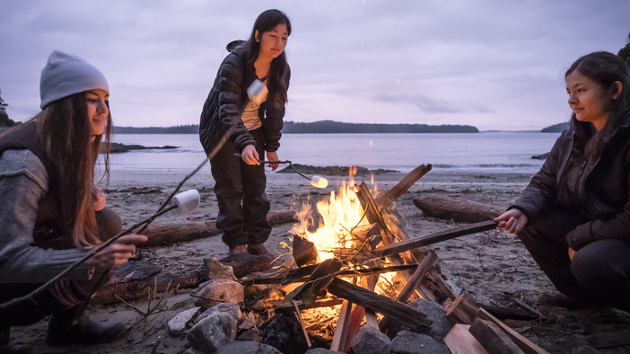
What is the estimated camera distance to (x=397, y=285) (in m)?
3.14

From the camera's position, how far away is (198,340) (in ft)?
7.73

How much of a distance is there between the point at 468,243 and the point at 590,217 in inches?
89.4

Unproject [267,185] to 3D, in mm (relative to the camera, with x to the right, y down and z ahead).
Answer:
(-1430, 256, 11550)

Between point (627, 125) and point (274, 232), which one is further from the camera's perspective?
point (274, 232)

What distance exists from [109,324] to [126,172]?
16.0 metres

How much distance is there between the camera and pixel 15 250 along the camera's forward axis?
5.83 ft

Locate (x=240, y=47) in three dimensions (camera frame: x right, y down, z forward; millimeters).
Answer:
(-784, -1374, 4006)

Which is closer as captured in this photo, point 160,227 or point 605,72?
point 605,72

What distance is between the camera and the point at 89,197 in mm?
2303

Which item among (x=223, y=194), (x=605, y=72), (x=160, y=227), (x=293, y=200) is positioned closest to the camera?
(x=605, y=72)

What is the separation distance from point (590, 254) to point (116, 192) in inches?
344

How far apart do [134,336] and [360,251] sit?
1806mm

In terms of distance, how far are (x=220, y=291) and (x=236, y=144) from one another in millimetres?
1358

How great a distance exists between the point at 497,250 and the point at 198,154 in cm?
3526

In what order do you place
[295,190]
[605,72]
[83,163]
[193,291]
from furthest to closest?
[295,190]
[193,291]
[605,72]
[83,163]

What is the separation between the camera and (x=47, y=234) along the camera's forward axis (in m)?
2.26

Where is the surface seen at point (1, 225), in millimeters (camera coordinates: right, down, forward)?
(-1470, 229, 1777)

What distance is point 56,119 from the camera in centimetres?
204

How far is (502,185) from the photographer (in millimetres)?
11883

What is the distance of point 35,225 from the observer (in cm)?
218

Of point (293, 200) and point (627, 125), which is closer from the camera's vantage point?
point (627, 125)

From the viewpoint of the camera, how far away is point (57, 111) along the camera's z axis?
2052 millimetres
